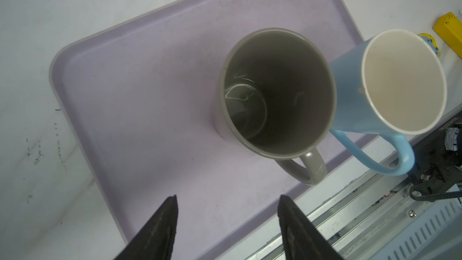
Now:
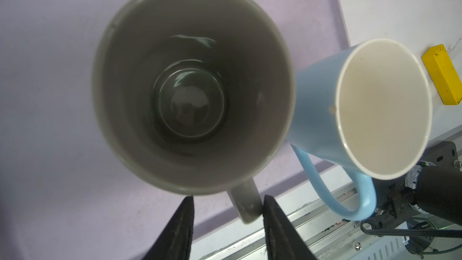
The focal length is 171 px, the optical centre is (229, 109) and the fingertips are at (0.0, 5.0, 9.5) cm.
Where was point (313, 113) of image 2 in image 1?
[346, 97]
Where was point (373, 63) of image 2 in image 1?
[386, 48]
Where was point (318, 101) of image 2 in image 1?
[348, 87]
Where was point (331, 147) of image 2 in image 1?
[366, 120]
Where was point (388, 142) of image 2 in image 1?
[414, 107]
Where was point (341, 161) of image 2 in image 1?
[378, 129]
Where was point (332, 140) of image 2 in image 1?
[366, 114]
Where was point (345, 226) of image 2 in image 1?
[395, 197]
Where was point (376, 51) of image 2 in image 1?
[387, 40]
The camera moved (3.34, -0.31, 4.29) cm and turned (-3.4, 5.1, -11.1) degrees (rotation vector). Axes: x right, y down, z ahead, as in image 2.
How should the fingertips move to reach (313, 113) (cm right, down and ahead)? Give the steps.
In image 1: (346, 97)
Lens distortion: small
With the camera's turn undone = (346, 97) rotated by (3.4, -5.1, 11.1) degrees = (326, 108)
Shift in x = 326 − 313 = 13 px
Pixels from centre = 326 − 229 = 97 px
Depth = (focal length × move right − pixels from centre × move ahead) / shift = (171 × 3.34 − 97 × 4.29) / 13 = (571.14 − 416.13) / 13 = 155.01 / 13 = 11.9 cm
Right of the camera = (x − centre x) × depth / focal length = (313 − 229) × 11.9 / 171 = 5.8 cm
Down from the camera = (y − centre y) × depth / focal length = (113 − 109) × 11.9 / 171 = 0.3 cm
Offset = (right, down, depth) − fingertips = (5.8, 0.3, 11.9) − (0.0, 5.0, 9.5) = (5.8, -4.7, 2.4) cm
Would the fingertips close on that exact spot? no
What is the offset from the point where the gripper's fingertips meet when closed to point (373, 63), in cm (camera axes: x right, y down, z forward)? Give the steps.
In image 1: (386, 48)
Lens distortion: small
With the camera's turn undone = (386, 48) rotated by (3.4, -5.1, 11.1) degrees = (371, 70)
Shift in y = 70 − 63 = 7 px, too small to triangulate
Depth ≈ 12.3 cm
Right of the camera ≈ 10.4 cm
Down from the camera ≈ -3.1 cm
Offset = (right, down, depth) − fingertips = (10.4, -3.1, 12.3) − (0.0, 5.0, 9.5) = (10.4, -8.1, 2.8) cm
Would the fingertips close on that exact spot? no
